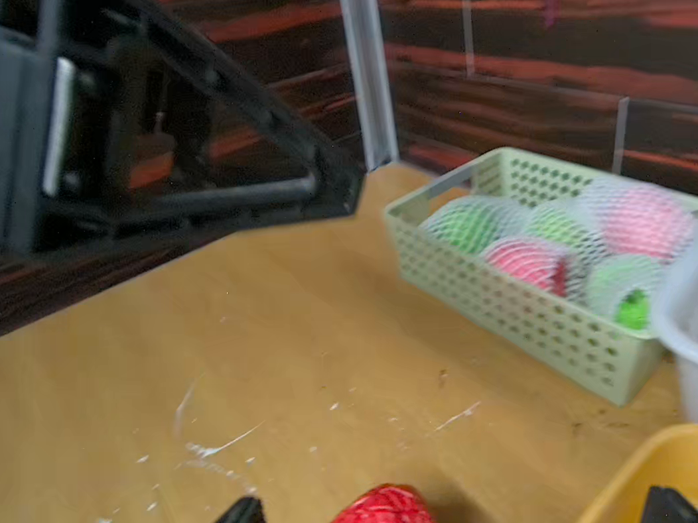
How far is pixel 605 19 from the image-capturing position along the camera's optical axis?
0.417 meters

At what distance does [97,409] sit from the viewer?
46.4 cm

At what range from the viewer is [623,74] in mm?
422

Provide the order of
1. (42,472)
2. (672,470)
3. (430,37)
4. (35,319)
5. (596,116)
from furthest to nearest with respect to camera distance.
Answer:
(35,319), (430,37), (596,116), (42,472), (672,470)

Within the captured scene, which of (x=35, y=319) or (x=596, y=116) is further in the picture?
(x=35, y=319)

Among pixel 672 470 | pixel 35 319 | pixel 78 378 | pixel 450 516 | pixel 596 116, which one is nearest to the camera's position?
pixel 672 470

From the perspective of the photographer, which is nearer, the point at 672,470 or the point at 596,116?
the point at 672,470

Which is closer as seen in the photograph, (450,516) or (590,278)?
(450,516)

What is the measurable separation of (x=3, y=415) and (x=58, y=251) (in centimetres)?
45.5

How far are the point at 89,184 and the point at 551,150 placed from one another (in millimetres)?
542

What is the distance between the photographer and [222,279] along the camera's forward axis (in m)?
0.600

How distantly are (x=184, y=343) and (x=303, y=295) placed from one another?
12.7cm

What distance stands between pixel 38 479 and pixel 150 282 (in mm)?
258

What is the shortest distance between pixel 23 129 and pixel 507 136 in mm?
577

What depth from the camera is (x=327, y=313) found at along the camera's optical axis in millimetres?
499

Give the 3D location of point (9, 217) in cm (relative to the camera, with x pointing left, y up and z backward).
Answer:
(7.5, 1.0, -12.3)

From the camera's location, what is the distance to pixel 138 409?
0.451 meters

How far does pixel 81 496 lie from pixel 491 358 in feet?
1.106

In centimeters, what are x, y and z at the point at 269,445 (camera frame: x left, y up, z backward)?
(5.8, -13.8, -37.9)

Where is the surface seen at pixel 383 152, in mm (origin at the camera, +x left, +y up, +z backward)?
(-76, 196, -858)

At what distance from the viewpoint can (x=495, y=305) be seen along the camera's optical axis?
1.246 ft

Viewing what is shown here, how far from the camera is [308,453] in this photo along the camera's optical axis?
1.188 feet

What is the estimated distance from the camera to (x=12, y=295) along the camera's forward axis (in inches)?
26.43
